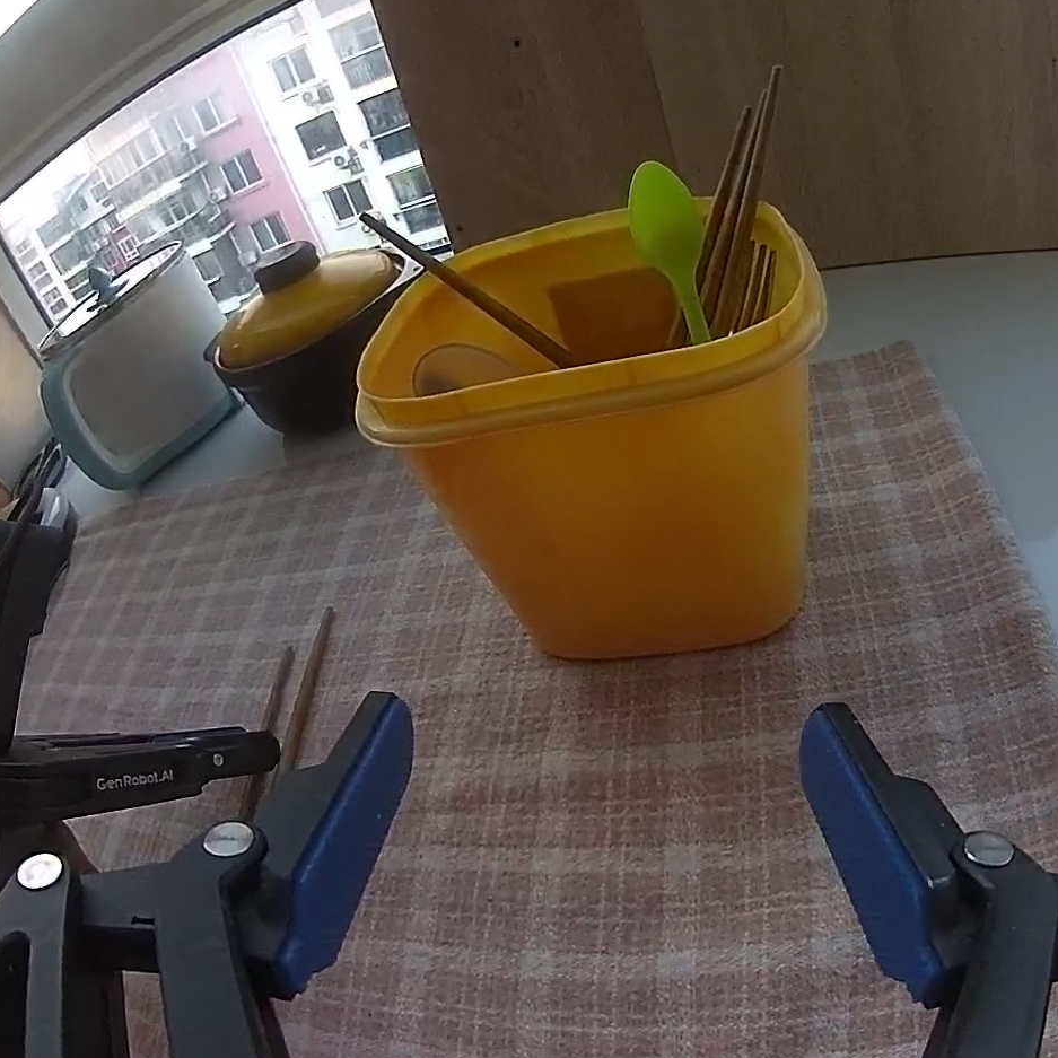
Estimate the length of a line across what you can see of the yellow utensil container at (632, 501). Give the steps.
Actual size ≈ 11.6 cm
Opposite edges: (428, 493), (808, 411)
Apparent size = √((808 - 428)² + (493 - 411)²) = 389 px
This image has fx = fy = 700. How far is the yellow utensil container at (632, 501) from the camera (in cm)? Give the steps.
Depth = focal length × actual size / apparent size = 700 × 11.6 / 389 = 20.9 cm
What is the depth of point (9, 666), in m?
0.17
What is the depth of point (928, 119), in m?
0.38
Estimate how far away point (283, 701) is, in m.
0.30
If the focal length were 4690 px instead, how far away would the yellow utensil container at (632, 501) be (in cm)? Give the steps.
Depth = focal length × actual size / apparent size = 4690 × 11.6 / 389 = 139.9 cm
